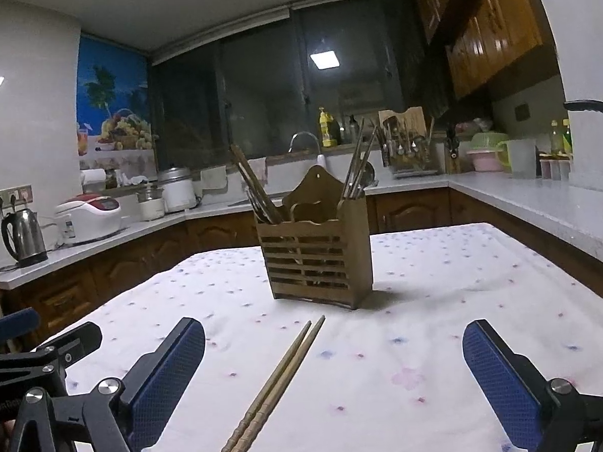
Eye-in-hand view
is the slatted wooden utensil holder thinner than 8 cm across No.
